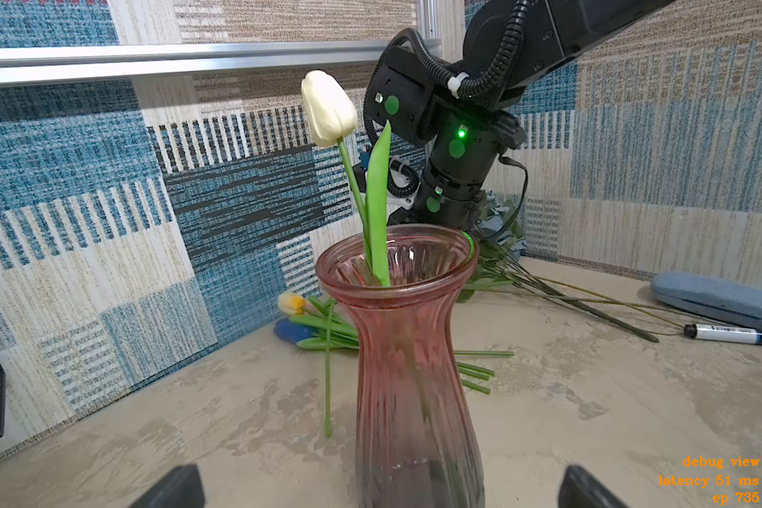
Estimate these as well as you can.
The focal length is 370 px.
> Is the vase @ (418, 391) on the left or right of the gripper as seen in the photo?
right
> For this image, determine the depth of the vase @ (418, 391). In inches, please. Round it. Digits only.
9
